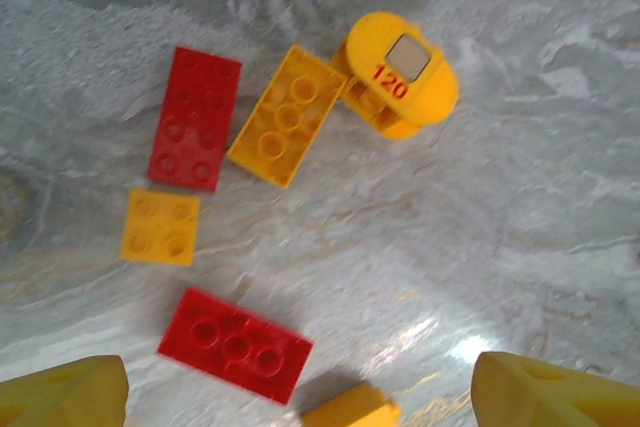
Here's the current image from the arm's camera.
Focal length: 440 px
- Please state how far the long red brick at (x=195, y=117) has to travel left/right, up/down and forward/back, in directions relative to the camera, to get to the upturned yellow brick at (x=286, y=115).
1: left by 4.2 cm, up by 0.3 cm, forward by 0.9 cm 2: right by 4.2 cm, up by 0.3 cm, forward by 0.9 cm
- 2: right by 4.2 cm, up by 0.3 cm, forward by 0.9 cm
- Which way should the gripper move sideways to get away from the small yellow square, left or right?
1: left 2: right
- 2: right
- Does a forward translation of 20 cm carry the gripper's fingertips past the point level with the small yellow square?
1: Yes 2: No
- 1: Yes
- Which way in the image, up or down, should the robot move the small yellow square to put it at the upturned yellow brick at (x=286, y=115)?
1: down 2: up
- 2: up
